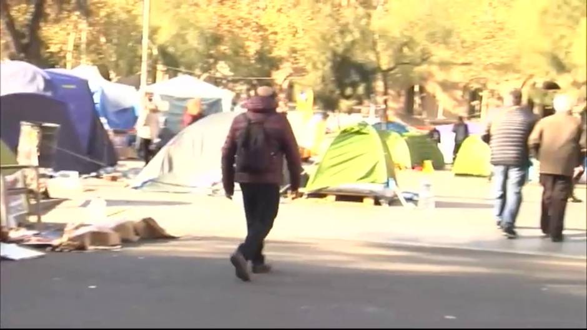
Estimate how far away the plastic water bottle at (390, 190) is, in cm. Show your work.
Opposite edges: (390, 178), (391, 203)
True size ≈ 37.1 cm
Size in pixels = √((391 − 390)² + (203 − 178)²) = 25 px
Focal length ≈ 1040 px
Depth = focal length × true size ÷ size in pixels = 1040 × 37.1 ÷ 25 = 1543.4 cm
